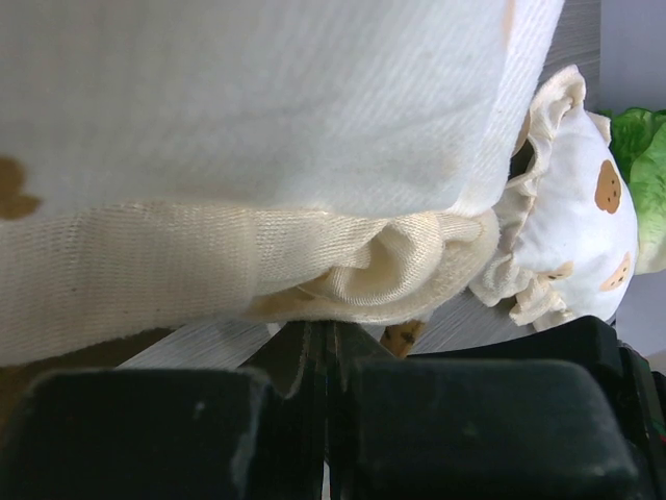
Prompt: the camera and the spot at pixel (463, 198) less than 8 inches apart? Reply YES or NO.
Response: YES

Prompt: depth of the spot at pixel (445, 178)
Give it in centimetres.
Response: 8.2 centimetres

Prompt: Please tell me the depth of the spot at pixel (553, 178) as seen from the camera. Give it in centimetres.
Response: 29.3 centimetres

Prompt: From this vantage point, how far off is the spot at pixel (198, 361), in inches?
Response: 7.6 inches

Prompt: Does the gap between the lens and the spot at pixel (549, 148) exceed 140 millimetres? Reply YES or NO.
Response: YES

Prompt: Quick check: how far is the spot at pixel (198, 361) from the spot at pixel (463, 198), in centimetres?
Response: 15.1 centimetres

